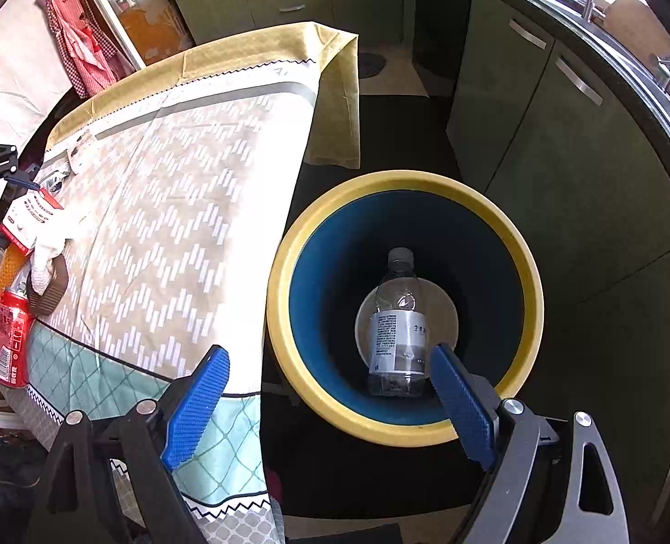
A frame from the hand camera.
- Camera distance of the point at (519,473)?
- 4.3 centimeters.
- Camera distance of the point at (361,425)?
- 17.4 centimeters.
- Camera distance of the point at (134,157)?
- 23.7 centimeters.
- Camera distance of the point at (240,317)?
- 17.3 centimeters.
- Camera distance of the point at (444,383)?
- 9.5 centimeters.
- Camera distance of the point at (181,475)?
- 13.0 centimeters.
